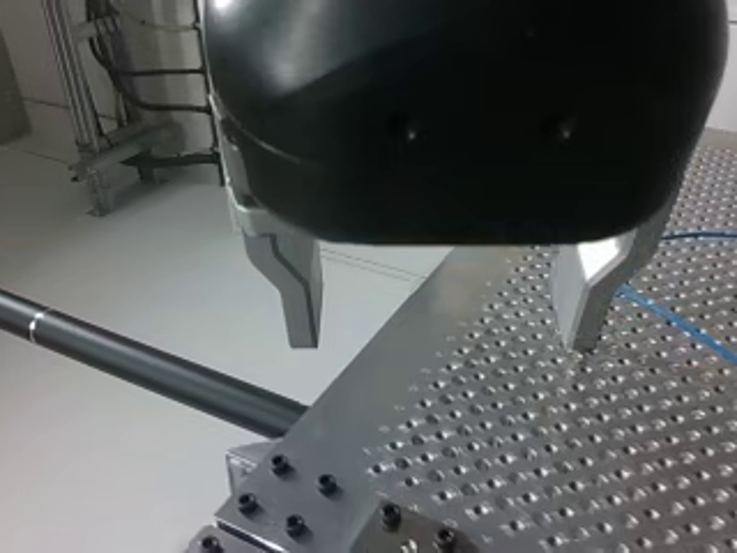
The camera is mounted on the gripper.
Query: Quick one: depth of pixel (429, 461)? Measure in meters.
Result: About 0.393 m.
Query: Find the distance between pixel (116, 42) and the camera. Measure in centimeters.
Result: About 200.9 cm.
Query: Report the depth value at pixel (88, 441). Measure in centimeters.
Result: About 136.4 cm.
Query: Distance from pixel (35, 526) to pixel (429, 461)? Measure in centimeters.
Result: About 105.2 cm.
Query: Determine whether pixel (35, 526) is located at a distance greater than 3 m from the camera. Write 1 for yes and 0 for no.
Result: 0
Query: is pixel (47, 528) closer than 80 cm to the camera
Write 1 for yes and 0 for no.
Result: 0
